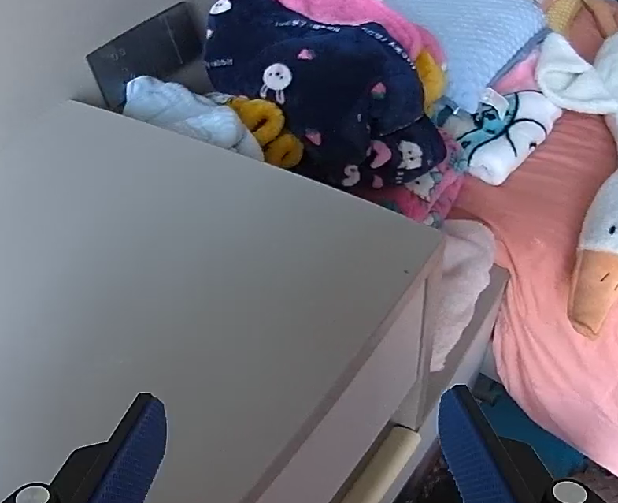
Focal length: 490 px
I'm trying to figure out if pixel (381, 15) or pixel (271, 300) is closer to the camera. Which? Comparing pixel (381, 15) and pixel (271, 300), the smaller distance from the camera belongs to pixel (271, 300).
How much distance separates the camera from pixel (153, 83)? The distance from the camera to pixel (153, 83) is 605 millimetres.
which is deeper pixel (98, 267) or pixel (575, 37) Seen from the camera, of pixel (98, 267) and pixel (575, 37) the further one is pixel (575, 37).
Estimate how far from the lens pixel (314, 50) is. The estimated depth of pixel (314, 50) from the camera is 523 millimetres.
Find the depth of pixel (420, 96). Seen from the camera, pixel (420, 96) lies at a depth of 521 millimetres.
